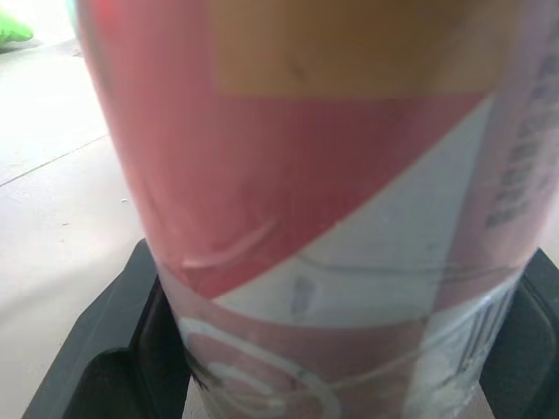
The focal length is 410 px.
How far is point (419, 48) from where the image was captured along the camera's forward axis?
0.040m

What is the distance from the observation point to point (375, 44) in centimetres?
3.9

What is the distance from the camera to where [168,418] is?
66 mm

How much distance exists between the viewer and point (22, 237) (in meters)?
0.128

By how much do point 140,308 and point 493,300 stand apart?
5.3 centimetres

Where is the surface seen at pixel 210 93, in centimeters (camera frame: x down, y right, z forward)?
(-1.2, -0.7, 4.3)

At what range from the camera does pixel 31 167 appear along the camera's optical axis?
0.160m

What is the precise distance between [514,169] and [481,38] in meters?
0.018

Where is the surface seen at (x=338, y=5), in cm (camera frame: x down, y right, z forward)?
(-1.9, 0.5, 3.7)

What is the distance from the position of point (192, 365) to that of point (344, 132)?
0.155 ft

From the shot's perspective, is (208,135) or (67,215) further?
(67,215)

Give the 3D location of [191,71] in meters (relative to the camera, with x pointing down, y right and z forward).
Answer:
(-0.015, -0.009, 0.043)

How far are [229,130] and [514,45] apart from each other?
32 millimetres

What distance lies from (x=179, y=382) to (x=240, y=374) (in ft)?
0.063

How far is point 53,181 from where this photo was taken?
6.20 inches

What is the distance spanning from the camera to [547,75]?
0.045 meters

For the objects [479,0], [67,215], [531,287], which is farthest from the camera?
[67,215]

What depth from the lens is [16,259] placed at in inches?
4.70

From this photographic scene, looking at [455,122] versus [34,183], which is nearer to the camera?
[455,122]

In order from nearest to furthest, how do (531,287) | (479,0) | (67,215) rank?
(479,0) < (531,287) < (67,215)

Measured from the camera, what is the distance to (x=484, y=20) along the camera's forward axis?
0.129 ft

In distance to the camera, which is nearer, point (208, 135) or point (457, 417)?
point (208, 135)
